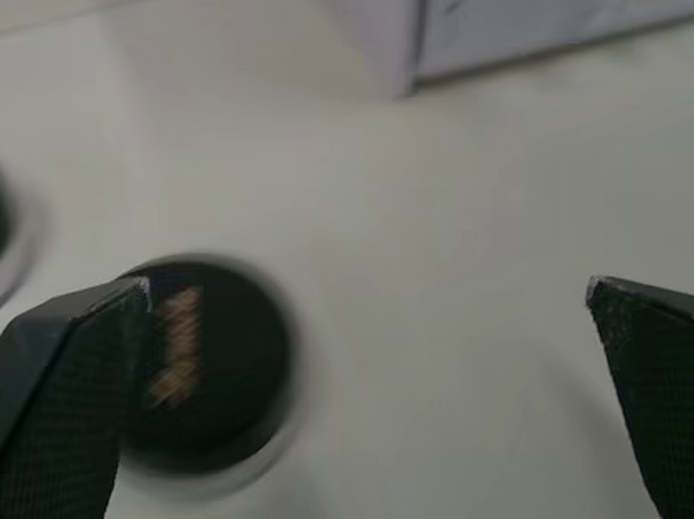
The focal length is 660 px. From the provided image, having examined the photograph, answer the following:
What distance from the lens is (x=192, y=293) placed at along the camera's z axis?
0.480ft

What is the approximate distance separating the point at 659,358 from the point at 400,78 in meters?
0.157

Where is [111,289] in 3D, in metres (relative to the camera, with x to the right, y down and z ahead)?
(-0.032, 0.004, 0.089)

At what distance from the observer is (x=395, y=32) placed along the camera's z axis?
0.701 ft

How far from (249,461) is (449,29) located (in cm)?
14.1

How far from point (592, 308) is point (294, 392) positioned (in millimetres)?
79

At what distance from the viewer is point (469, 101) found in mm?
233

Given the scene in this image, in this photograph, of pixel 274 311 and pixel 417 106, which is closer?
pixel 274 311

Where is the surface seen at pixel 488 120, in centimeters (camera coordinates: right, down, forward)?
(4.8, -4.8, 22.6)

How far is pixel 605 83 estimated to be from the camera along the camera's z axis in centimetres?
23.8

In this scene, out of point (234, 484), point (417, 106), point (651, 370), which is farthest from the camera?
point (417, 106)

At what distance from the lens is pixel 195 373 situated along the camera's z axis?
135mm

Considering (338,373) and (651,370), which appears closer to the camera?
(651,370)

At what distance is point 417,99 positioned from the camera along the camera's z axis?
0.769 ft

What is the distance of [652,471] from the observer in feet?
0.289

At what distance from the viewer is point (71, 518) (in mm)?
70

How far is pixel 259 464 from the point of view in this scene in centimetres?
14.8

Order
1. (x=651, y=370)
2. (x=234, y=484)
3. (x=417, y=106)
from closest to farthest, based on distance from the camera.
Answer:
(x=651, y=370), (x=234, y=484), (x=417, y=106)

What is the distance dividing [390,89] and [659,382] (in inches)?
6.47

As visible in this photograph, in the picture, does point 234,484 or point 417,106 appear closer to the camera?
point 234,484

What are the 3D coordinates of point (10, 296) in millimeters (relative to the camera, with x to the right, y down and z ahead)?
(-94, 10, 181)

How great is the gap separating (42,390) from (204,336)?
77mm

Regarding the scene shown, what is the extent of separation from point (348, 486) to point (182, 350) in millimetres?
47
